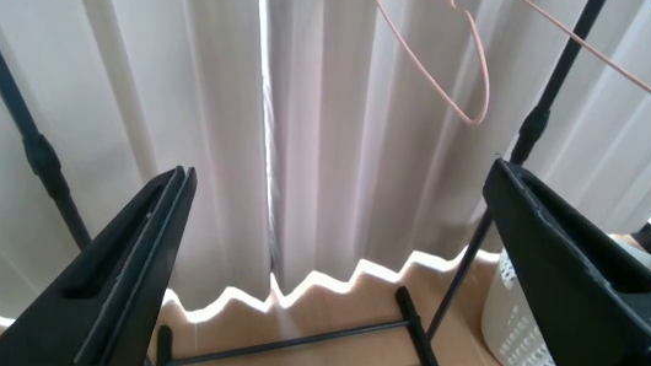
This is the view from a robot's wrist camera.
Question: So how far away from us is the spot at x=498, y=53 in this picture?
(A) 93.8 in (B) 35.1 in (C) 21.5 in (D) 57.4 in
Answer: (B)

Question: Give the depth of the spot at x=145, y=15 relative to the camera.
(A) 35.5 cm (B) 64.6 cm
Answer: (B)

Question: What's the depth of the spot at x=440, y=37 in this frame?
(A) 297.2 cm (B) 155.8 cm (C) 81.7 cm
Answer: (C)

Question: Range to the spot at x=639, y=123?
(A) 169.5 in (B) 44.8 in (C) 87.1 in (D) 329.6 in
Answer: (B)

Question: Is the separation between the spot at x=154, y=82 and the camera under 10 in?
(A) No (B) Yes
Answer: (A)

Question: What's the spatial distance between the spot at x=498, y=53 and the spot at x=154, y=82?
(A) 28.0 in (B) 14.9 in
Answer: (A)

